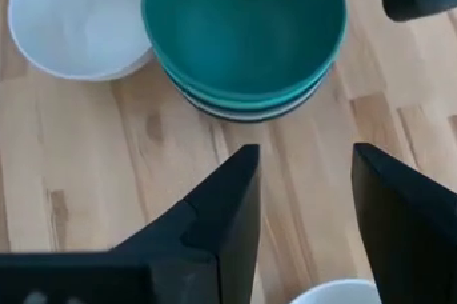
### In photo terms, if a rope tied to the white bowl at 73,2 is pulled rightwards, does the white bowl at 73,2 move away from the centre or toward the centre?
Toward the centre

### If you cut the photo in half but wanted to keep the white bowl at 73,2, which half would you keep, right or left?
Left

